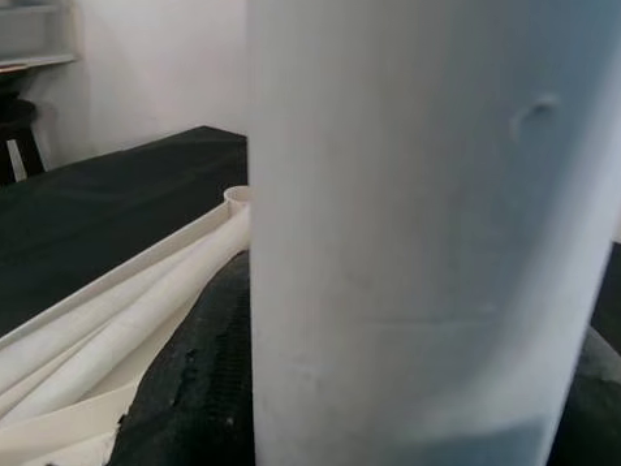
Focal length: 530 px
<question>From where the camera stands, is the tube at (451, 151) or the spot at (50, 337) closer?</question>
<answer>the tube at (451, 151)</answer>
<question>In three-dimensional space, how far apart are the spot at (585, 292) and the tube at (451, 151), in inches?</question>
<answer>1.1 in</answer>
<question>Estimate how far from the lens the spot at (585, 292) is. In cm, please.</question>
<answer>6.5 cm</answer>
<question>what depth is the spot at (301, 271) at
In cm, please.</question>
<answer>6.0 cm</answer>
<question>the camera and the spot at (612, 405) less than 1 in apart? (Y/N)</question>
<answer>N</answer>
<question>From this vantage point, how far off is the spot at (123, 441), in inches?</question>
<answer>2.4 in</answer>
